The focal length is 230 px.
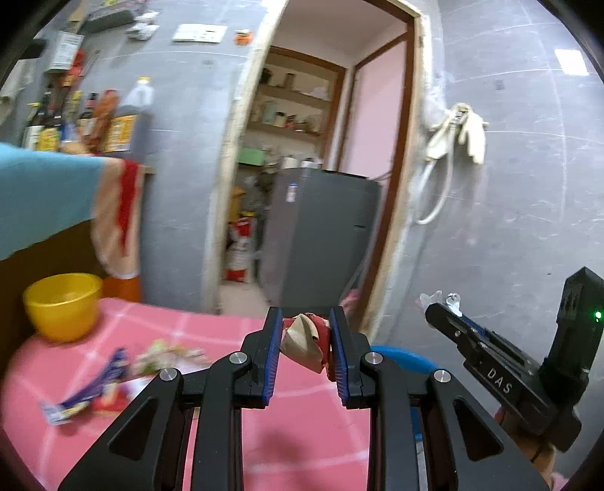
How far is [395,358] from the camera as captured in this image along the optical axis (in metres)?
0.491

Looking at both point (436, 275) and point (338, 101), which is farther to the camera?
point (338, 101)

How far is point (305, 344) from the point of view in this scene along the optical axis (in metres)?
0.100

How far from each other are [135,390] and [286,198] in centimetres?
121.3

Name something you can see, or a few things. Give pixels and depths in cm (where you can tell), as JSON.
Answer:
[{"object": "crumpled brown-and-red wrapper", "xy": [304, 340], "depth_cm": 10.1}, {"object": "yellow bowl", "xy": [62, 306]}, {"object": "pink checked worktop", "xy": [302, 434], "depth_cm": 18.8}]

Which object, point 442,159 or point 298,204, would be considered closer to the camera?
point 442,159

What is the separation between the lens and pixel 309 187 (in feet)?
3.679

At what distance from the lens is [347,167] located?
1.752 meters

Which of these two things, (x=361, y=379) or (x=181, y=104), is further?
(x=181, y=104)

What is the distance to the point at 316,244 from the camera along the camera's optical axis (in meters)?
1.229

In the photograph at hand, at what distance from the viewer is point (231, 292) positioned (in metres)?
1.517

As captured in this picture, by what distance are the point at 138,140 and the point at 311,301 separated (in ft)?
3.848

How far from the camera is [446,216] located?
821mm

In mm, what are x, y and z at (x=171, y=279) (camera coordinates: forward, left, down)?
(688, 443, 83)

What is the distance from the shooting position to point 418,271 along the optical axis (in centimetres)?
95.1

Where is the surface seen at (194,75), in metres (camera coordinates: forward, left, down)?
(0.508, 0.345, -0.566)

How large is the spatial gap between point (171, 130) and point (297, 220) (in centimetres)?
73.6

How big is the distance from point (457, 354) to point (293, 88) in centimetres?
228.1
